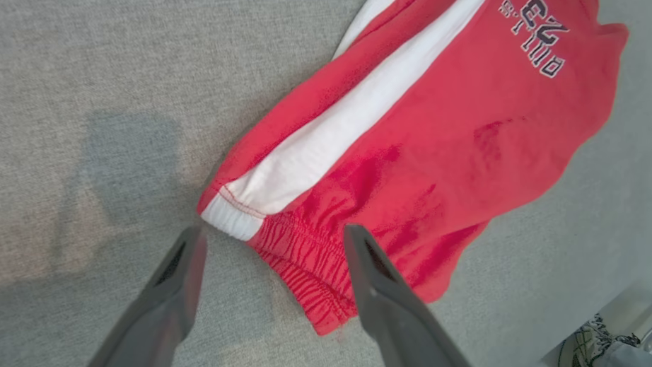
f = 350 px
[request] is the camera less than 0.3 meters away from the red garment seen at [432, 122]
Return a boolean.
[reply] True
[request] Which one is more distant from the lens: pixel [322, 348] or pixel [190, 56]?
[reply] My answer is pixel [322, 348].
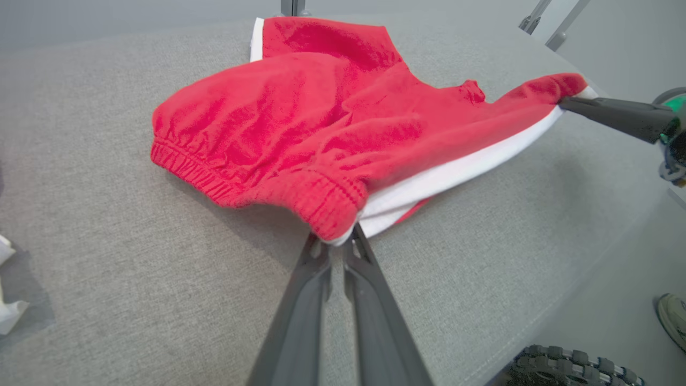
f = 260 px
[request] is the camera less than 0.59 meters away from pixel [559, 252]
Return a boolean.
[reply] True
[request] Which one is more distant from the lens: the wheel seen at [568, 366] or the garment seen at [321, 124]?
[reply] My answer is the wheel.
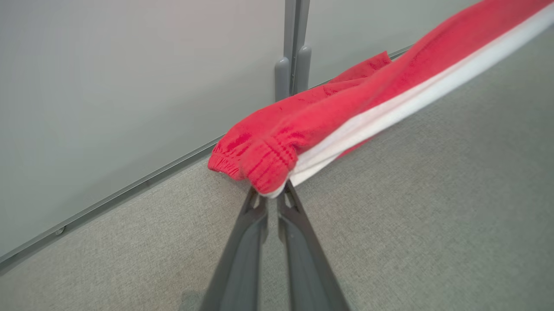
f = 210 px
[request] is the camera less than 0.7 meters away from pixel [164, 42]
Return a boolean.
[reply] True
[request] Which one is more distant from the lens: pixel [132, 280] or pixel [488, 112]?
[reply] My answer is pixel [488, 112].
